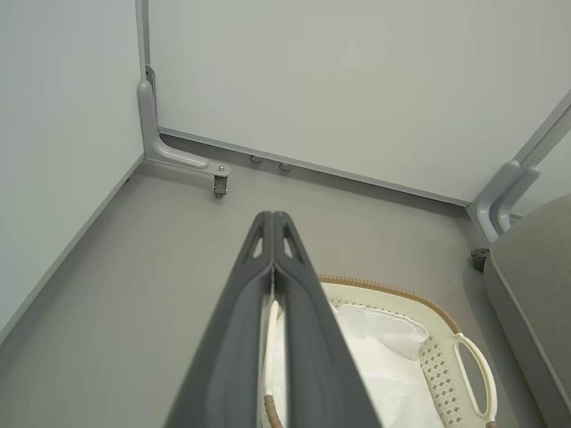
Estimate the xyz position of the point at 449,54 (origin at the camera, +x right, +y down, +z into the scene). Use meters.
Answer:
(0.351, -0.340, 0.622)

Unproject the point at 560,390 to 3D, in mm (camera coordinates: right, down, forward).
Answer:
(439, 282, 472)

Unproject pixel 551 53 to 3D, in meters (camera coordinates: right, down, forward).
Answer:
(0.562, -0.339, 0.609)

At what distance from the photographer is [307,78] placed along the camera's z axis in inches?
26.14

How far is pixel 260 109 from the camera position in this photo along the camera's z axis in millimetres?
719

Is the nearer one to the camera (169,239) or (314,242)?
(169,239)

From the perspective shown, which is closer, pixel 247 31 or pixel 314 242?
pixel 247 31

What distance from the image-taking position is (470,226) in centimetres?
92.3

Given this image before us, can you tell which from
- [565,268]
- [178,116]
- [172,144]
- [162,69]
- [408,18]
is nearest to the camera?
[565,268]

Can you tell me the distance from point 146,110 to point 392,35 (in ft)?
1.775

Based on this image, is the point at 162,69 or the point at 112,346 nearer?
the point at 112,346

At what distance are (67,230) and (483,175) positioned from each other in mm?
982

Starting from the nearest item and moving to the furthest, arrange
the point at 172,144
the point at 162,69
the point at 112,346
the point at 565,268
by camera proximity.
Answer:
the point at 112,346, the point at 565,268, the point at 162,69, the point at 172,144

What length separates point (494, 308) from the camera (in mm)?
657

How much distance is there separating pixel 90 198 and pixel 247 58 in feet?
1.449

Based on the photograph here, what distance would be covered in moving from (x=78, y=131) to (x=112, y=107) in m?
0.102

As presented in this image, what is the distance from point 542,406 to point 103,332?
0.763 meters

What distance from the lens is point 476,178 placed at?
0.829m

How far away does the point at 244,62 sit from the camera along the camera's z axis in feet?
2.112

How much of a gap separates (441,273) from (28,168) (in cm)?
85.2

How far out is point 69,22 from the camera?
0.330m

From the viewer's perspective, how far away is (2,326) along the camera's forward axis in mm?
346

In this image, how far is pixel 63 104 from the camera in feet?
1.181
